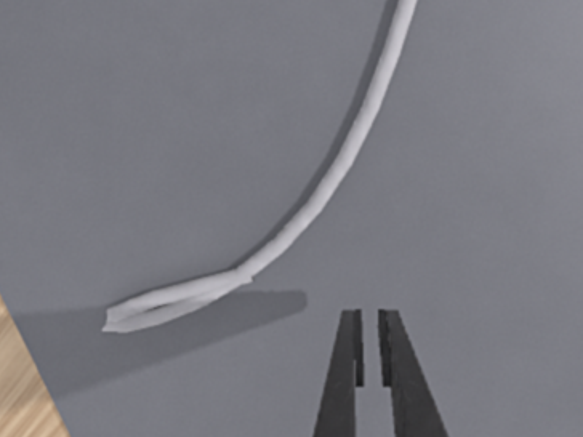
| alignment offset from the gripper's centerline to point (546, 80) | 5cm to the right, then 6cm up |
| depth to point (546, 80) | 17cm |
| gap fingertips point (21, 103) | 11cm |
